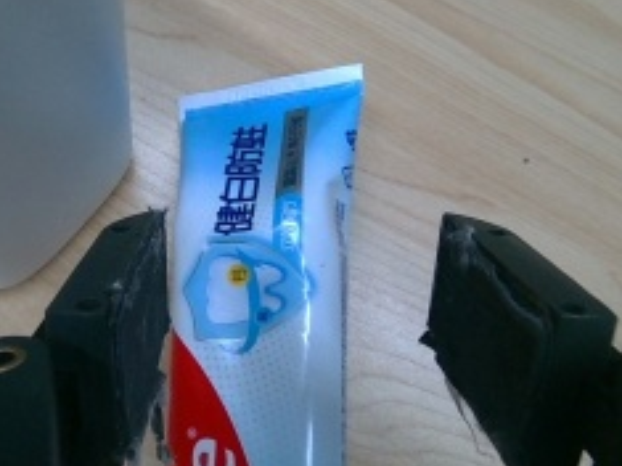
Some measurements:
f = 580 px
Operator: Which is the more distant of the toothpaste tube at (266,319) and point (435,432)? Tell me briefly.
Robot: Point (435,432) is farther.
